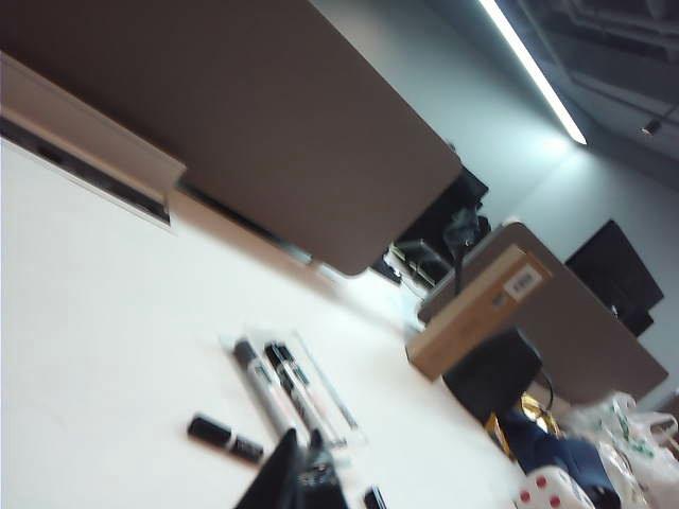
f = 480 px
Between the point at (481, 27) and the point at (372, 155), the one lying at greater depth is the point at (481, 27).
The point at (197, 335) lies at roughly 48.6 cm from the camera.
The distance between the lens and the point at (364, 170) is 83.1 cm.
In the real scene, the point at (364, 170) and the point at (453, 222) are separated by 177.1 cm, point to point.
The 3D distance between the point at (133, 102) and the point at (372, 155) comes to 37.3 cm.
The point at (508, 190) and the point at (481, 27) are 191.4 cm apart.
